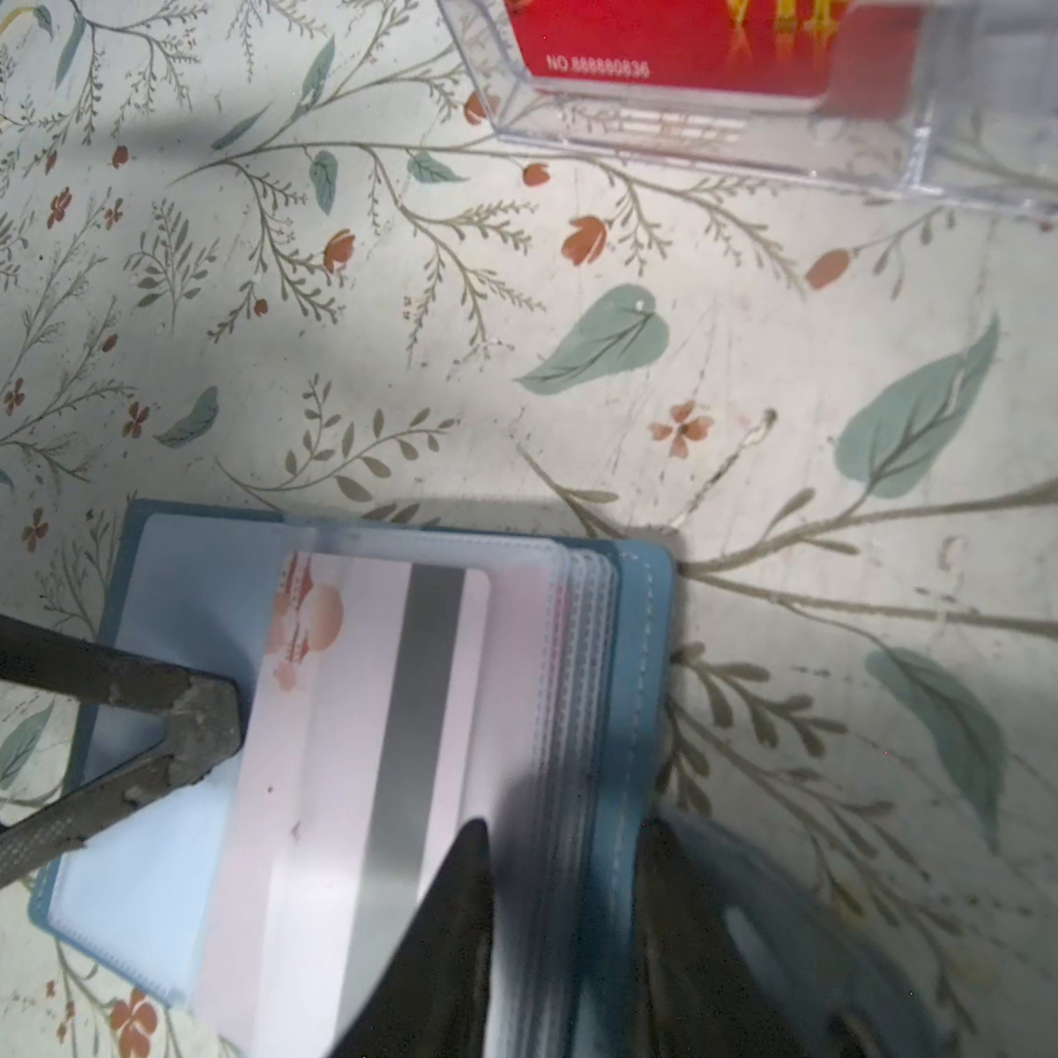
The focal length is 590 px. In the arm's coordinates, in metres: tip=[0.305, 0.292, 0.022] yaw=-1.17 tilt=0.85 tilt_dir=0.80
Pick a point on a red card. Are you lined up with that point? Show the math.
Red card: at (803, 49)
Spot straight below the gripper: (564, 855)
Error right in the picture ≈ 0.051 m
Error up in the picture ≈ 0.126 m
Picture right, in the arm's axes = (cos(yaw), sin(yaw)) = (cos(-1.17), sin(-1.17)) = (0.390, -0.921)
Picture up, in the arm's axes = (-sin(yaw), cos(yaw)) = (0.921, 0.390)
Move = error right * picture right + error up * picture up = 0.051 * (0.390, -0.921) + 0.126 * (0.921, 0.390) = (0.136, 0.002) m
Target = tip + move = (0.305, 0.292) + (0.136, 0.002) = (0.441, 0.294) m
Distance to move = sqrt(0.136^2 + 0.002^2) = 0.136 m
Lined up (within 0.02 m)? 0.136 >= 0.02, so no
